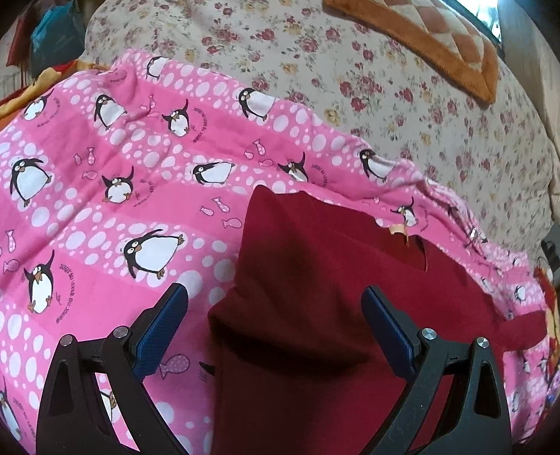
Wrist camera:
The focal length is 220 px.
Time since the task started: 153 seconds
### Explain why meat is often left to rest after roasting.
Resting lets the juices settle back into the meat so that less is lost when it is carved.

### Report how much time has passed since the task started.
153 seconds have passed since the task started.

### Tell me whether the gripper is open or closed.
The gripper is open.

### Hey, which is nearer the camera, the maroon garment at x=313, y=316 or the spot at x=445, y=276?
The maroon garment at x=313, y=316.

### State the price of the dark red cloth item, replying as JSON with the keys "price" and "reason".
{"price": null, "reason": "The price cannot be determined from the photo."}

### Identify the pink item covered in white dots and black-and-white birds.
It is a blanket with a penguin pattern.

